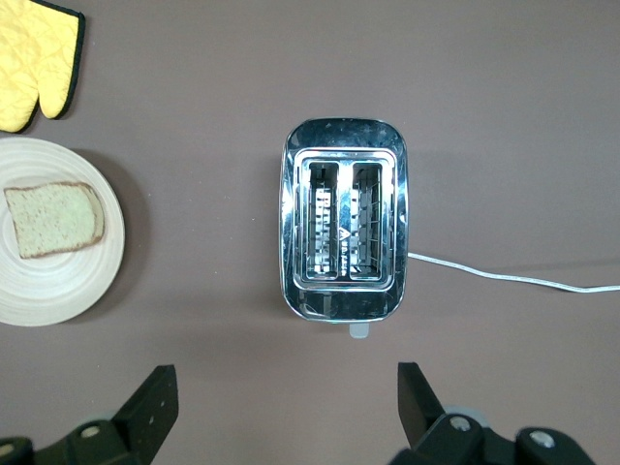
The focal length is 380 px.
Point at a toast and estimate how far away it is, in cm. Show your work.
Pixel: (53, 219)
Endpoints: (50, 182), (62, 251)
Size in the image = sqrt((62 - 50)^2 + (251 - 182)^2) = 70 px
Real size ≈ 11.7 cm
Distance from the camera = focal length * real size / size in the image = 380 * 11.7 / 70 = 63.5 cm
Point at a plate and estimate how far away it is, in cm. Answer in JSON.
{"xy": [57, 291], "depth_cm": 61.6}
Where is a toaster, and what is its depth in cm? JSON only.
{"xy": [343, 233], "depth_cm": 44.8}
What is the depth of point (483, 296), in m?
0.625
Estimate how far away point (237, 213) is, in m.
0.632
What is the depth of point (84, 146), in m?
0.638
